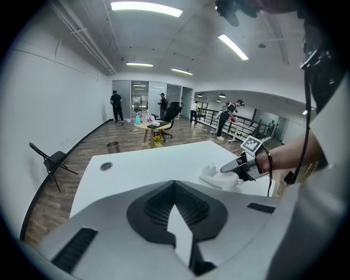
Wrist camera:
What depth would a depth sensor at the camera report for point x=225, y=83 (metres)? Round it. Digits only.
3.1

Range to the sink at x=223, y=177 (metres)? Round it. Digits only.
0.3

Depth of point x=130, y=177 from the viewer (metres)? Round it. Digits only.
0.3

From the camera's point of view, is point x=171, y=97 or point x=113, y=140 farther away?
point x=171, y=97

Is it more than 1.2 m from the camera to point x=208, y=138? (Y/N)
Y

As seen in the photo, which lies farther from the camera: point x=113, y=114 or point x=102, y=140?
point x=113, y=114

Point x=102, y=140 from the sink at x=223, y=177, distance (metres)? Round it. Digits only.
2.9

